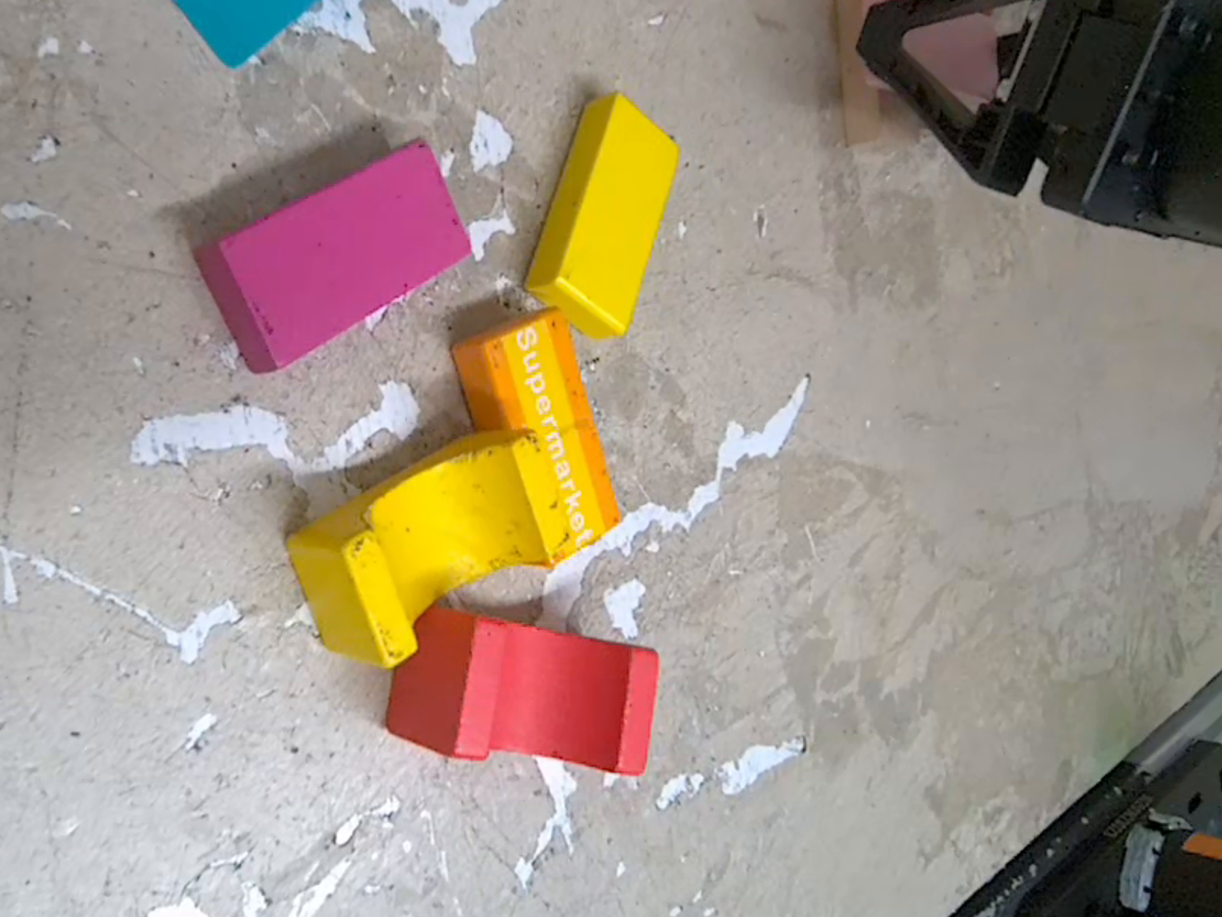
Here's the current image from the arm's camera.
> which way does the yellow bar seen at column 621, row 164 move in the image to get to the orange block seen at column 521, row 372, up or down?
Down
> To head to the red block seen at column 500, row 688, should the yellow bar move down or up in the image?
Down
